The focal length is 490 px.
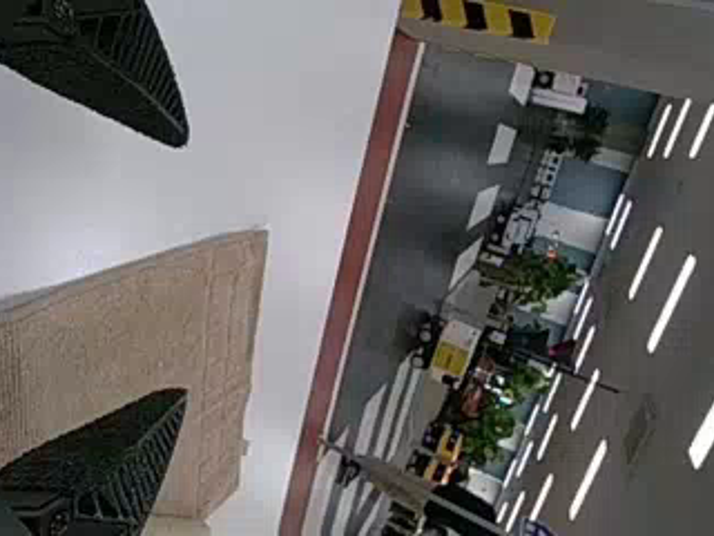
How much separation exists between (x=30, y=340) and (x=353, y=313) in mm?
3197

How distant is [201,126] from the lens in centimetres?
33.9

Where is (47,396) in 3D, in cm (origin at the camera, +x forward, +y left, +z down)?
(29.8, 18.6, 7.7)

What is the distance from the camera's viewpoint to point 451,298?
747.1 centimetres

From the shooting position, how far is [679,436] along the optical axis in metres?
4.196

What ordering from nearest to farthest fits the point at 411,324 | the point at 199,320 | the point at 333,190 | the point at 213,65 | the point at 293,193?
1. the point at 213,65
2. the point at 199,320
3. the point at 293,193
4. the point at 333,190
5. the point at 411,324

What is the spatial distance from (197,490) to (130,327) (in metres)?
0.240

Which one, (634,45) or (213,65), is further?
(634,45)

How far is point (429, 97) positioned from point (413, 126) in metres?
0.279

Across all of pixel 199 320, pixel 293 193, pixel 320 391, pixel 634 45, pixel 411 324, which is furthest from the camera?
pixel 411 324

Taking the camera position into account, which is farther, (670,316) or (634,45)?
(670,316)

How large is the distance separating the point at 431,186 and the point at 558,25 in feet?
8.177

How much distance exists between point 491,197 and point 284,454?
7824 millimetres

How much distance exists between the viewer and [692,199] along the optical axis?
21.139 ft

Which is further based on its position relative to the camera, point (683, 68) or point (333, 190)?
point (683, 68)

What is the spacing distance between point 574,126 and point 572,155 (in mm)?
764

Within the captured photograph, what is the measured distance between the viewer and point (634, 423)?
5.468 m

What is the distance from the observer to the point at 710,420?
3655mm

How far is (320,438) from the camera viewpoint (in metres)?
3.738

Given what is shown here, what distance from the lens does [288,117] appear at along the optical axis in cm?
42.6

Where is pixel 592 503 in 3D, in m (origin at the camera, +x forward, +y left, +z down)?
(5.944, -2.978, 2.981)

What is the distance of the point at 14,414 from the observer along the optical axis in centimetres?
28.2

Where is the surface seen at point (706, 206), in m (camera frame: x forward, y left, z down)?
(5.793, -4.368, -0.770)
